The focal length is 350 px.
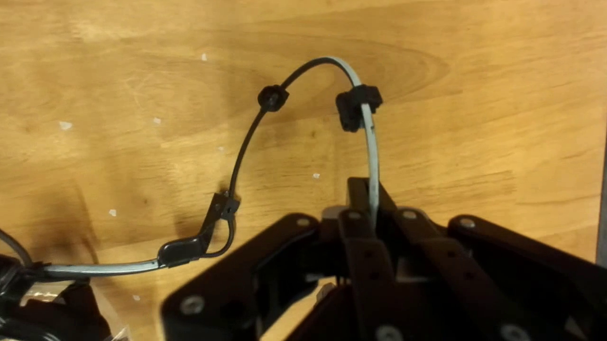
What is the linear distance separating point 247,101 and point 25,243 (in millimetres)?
206

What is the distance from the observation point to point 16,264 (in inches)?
8.40

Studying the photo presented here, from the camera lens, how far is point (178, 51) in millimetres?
258

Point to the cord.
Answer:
(372, 152)

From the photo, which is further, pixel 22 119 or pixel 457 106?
pixel 457 106

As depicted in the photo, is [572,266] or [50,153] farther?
[50,153]

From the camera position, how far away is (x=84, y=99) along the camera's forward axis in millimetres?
254

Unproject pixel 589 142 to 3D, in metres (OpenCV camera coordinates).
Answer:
(0.274, -0.028, 0.335)

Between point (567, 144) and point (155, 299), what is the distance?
1.321 feet

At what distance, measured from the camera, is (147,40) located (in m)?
0.253

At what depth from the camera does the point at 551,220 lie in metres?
0.348

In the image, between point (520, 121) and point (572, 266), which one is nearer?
point (572, 266)

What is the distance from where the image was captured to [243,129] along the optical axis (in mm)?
278

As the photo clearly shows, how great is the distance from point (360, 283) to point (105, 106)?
0.248 m

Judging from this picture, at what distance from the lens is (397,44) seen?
11.15 inches

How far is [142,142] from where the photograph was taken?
267 millimetres

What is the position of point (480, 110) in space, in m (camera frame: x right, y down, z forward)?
(0.156, -0.055, 0.309)
